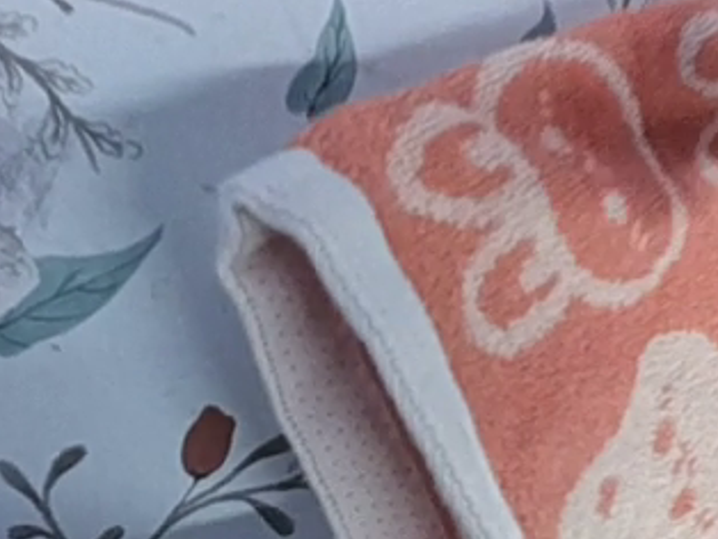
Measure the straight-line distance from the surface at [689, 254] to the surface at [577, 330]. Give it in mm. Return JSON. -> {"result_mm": 36}
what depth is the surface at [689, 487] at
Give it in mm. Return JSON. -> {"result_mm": 136}
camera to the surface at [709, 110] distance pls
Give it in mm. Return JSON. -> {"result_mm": 147}
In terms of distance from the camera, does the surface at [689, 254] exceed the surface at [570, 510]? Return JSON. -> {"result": true}
